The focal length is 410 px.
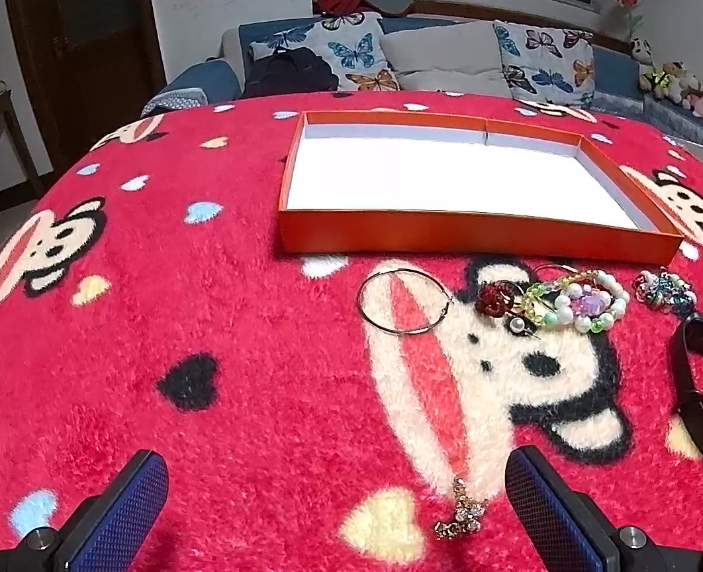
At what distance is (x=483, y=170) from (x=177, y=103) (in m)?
1.184

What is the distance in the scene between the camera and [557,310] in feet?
0.691

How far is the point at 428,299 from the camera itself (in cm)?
21.8

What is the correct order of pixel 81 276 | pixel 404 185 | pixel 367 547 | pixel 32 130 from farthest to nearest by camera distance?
pixel 32 130 → pixel 404 185 → pixel 81 276 → pixel 367 547

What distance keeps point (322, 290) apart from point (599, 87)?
7.730ft

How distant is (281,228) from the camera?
23.4cm

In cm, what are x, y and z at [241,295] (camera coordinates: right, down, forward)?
(-6.2, 0.5, 22.3)

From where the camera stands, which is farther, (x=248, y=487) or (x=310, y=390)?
(x=310, y=390)

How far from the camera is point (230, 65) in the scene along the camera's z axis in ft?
5.420

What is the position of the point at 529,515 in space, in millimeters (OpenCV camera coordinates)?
(48, 58, 86)

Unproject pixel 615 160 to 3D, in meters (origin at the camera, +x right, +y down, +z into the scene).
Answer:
(0.316, -0.159, 0.398)

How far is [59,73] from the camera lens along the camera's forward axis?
5.471ft

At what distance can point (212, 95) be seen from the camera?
134.3cm

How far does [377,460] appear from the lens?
0.150 metres

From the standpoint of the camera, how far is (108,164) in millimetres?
408

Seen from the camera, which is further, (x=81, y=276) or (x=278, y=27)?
(x=278, y=27)

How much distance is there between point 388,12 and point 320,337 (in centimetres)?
200.8

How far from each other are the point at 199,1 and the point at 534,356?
7.049 ft

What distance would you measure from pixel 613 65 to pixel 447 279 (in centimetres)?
242.2

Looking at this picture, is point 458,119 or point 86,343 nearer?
point 86,343

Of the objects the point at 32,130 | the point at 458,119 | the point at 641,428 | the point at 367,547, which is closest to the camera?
the point at 367,547

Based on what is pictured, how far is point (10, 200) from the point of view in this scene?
1.958 meters

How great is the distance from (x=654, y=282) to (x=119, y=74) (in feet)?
7.952
